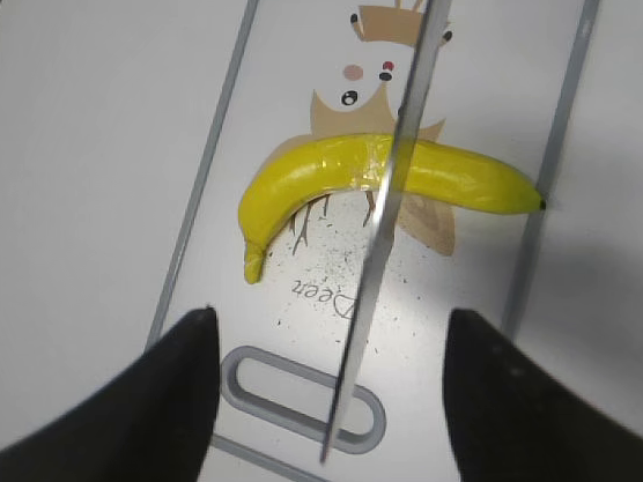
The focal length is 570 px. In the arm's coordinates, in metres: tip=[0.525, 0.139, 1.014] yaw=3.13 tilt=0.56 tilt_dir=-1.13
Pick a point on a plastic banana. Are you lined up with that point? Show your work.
Plastic banana: at (451, 175)
Where the gripper would land: (424, 308)
Gap right in the image ≈ 0.018 m
Gap up in the image ≈ 0.075 m
Image right, in the arm's axes = (cos(yaw), sin(yaw)) = (cos(3.13), sin(3.13)) = (-1.000, 0.012)
Image up, in the arm's axes = (-sin(yaw), cos(yaw)) = (-0.012, -1.000)
Move = gap right × image right + gap up × image up = 0.018 × (-1.000, 0.012) + 0.075 × (-0.012, -1.000) = (-0.019, -0.075) m
Target = tip + move = (0.525, 0.139) + (-0.019, -0.075) = (0.506, 0.064) m
Distance to move = √((-0.019)² + (-0.075)²) = 0.077 m
Lined up (within 0.02 m)? 0.077 ≥ 0.02, so no
